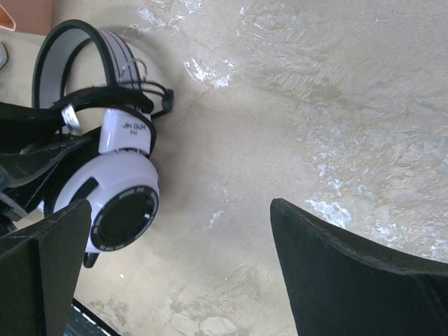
If a spotlight crossed the photo starting at the left edge, would it light the white-and-black headset near (106, 174) after or before lighting the centre?
1) after
2) before
2)
If the gripper moved a little to the left in this view, would it get closer to the white-and-black headset near (106, 174)?
1) no
2) yes
2)
